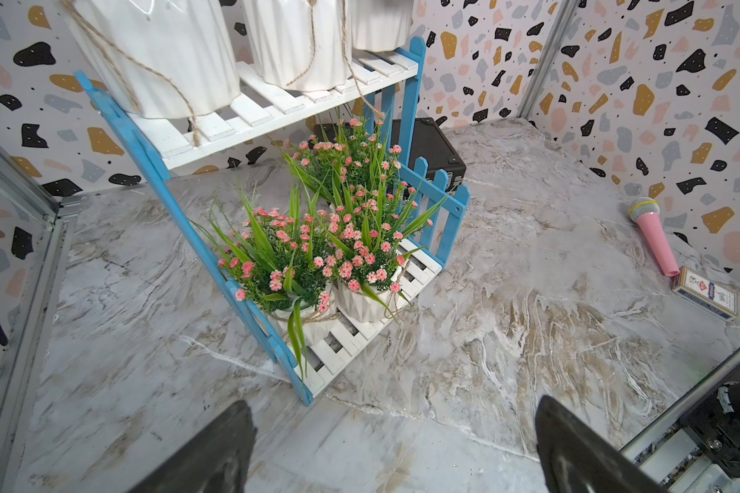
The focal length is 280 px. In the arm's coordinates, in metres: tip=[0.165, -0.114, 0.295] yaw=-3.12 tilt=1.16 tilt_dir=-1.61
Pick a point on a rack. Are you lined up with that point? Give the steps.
Rack: pixel (162, 149)
Where the gripper would land, going straight down: (361, 471)
Error right in the picture: about -0.153 m
Error up in the picture: about 0.146 m
Picture right, in the arm's axes = (cos(yaw), sin(yaw)) = (cos(-3.12), sin(-3.12)) = (-1.000, -0.022)
Picture up, in the arm's axes = (-sin(yaw), cos(yaw)) = (0.022, -1.000)
Move = error right * picture right + error up * picture up = -0.153 * (-1.000, -0.022) + 0.146 * (0.022, -1.000) = (0.156, -0.143) m
Goal = tip + move = (0.165, -0.114) + (0.156, -0.143) = (0.321, -0.257) m
Distance to move = sqrt(0.156^2 + (-0.143)^2) = 0.212 m
Lined up (within 0.02 m)? 0.212 >= 0.02, so no
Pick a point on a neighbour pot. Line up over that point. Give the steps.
Neighbour pot: pixel (170, 32)
Where the gripper would land, going straight down: (361, 471)
Error right in the picture: about -0.144 m
Error up in the picture: about 0.189 m
Picture right, in the arm's axes = (cos(yaw), sin(yaw)) = (cos(-3.12), sin(-3.12)) = (-1.000, -0.022)
Picture up, in the arm's axes = (-sin(yaw), cos(yaw)) = (0.022, -1.000)
Move = error right * picture right + error up * picture up = -0.144 * (-1.000, -0.022) + 0.189 * (0.022, -1.000) = (0.148, -0.186) m
Goal = tip + move = (0.165, -0.114) + (0.148, -0.186) = (0.313, -0.300) m
Distance to move = sqrt(0.148^2 + (-0.186)^2) = 0.238 m
Lined up before the move (within 0.02 m)? 0.238 >= 0.02, so no
